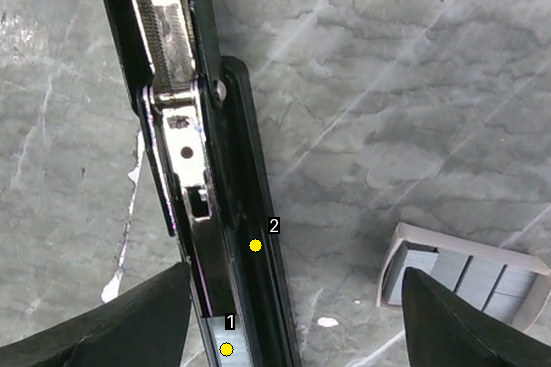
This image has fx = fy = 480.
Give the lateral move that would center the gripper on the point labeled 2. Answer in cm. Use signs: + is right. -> -1.4
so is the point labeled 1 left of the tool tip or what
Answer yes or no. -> Yes.
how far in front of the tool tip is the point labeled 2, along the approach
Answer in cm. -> 1.7
